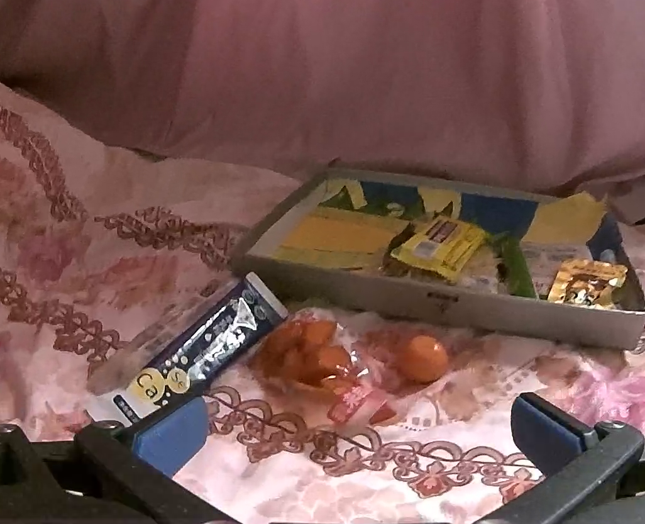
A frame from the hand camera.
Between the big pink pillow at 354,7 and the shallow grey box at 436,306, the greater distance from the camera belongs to the big pink pillow.
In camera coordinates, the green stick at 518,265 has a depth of 393 millimeters.
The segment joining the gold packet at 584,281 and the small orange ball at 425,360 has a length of 174 millimeters.
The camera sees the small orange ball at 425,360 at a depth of 312 millimeters.
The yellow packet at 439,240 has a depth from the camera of 395 millimeters.
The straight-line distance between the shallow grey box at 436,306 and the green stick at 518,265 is 102 millimeters.
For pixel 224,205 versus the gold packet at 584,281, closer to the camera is the gold packet at 584,281.
